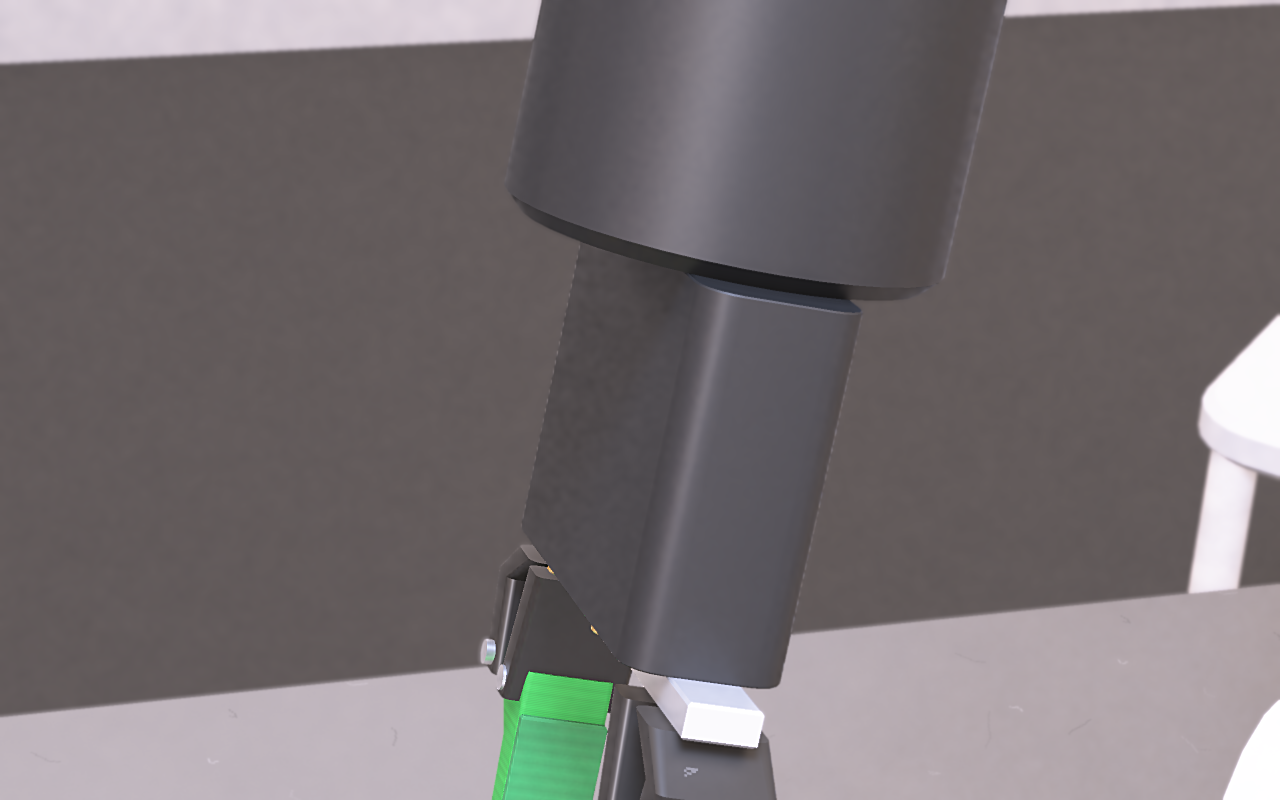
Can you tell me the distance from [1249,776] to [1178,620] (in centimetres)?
32.3

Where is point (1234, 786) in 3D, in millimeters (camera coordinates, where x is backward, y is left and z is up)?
(-1064, -160, -104)

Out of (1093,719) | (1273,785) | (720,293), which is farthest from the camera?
(1093,719)

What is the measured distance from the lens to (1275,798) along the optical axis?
3.474ft

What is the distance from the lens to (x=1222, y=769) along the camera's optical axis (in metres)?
1.303

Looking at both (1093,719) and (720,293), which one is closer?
(720,293)

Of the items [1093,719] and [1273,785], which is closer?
[1273,785]

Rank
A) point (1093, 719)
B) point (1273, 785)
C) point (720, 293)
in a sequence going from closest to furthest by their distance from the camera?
point (720, 293)
point (1273, 785)
point (1093, 719)

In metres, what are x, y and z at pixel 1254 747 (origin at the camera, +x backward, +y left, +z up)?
(-1.066, -0.166, -0.094)

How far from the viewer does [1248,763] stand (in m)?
1.064

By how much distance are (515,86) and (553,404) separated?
3.087 m

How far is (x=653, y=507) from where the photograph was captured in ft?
1.990

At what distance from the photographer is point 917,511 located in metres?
3.094

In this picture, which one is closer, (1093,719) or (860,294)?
(860,294)

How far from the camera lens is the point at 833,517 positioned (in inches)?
121.13

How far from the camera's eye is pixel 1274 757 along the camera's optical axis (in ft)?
3.486

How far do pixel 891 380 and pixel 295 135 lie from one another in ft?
2.171

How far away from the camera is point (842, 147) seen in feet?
1.976

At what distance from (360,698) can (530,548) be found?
616mm

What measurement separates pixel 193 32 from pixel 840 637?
8.123 feet

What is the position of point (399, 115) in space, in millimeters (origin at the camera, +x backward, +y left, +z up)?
(-3669, 224, 265)

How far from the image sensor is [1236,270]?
3509 millimetres

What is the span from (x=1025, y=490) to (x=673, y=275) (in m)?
2.541
